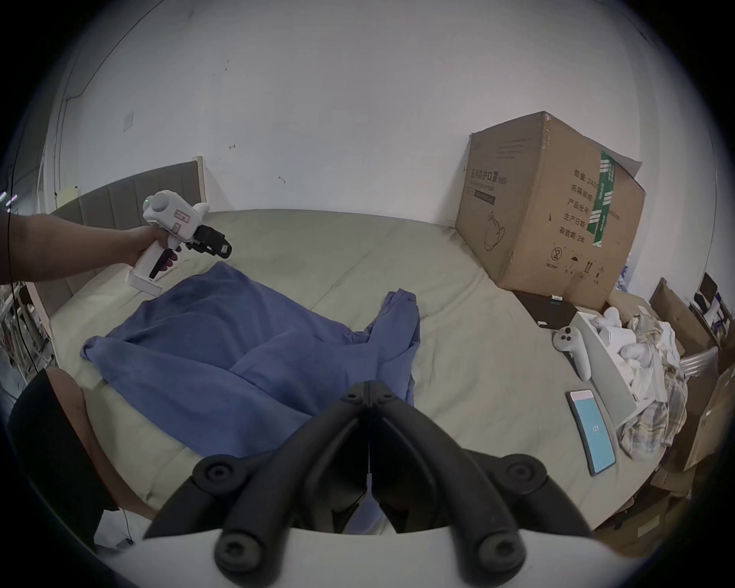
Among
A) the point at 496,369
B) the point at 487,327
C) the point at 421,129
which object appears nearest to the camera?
the point at 496,369

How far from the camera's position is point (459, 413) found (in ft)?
0.780

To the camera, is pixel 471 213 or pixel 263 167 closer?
pixel 471 213

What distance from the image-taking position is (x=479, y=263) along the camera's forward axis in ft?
2.165

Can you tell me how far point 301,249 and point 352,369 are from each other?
459 mm

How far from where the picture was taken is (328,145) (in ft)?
2.937

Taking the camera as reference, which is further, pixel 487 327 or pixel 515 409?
pixel 487 327

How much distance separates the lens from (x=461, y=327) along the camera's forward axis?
1.249 feet

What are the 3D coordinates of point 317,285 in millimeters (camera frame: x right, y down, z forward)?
(-105, -19, 454)

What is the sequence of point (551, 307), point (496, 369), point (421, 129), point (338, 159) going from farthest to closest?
1. point (338, 159)
2. point (421, 129)
3. point (551, 307)
4. point (496, 369)

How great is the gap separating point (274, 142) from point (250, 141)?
0.525 ft

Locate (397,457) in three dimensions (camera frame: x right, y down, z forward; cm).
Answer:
(1.1, 6.1, 6.7)

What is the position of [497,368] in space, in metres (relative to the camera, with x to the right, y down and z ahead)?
(0.213, 0.121, 0.303)

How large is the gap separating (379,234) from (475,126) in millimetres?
744

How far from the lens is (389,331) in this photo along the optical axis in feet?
1.062

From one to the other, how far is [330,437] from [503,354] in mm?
370

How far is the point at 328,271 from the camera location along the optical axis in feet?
1.676

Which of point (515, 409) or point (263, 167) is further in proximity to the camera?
point (263, 167)

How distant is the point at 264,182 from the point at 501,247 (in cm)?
116.9

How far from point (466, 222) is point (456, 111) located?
56.3 centimetres

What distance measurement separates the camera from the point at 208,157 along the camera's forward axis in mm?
926

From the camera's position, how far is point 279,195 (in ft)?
3.452

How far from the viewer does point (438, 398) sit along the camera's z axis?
258mm
